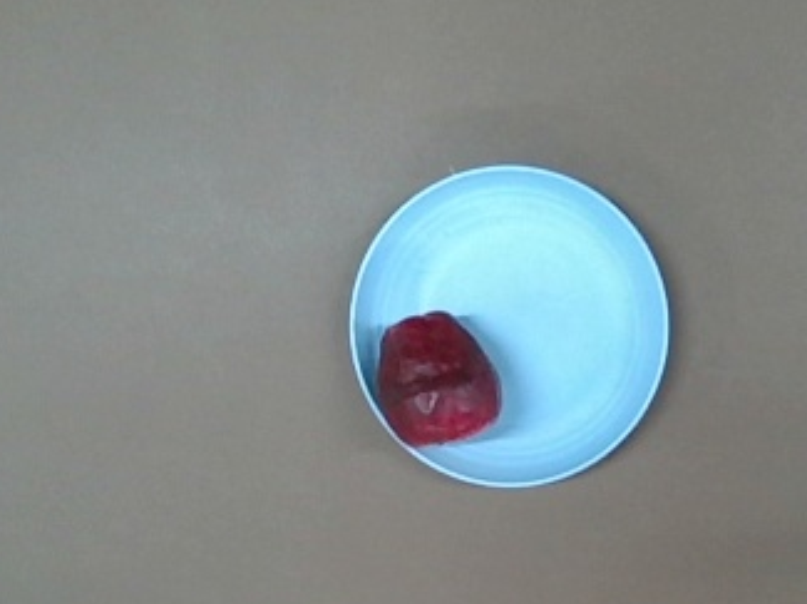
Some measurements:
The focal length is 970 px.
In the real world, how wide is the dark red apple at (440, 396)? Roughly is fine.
7cm
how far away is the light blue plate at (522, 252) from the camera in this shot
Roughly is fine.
61cm
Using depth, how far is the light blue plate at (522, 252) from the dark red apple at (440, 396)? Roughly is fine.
11cm
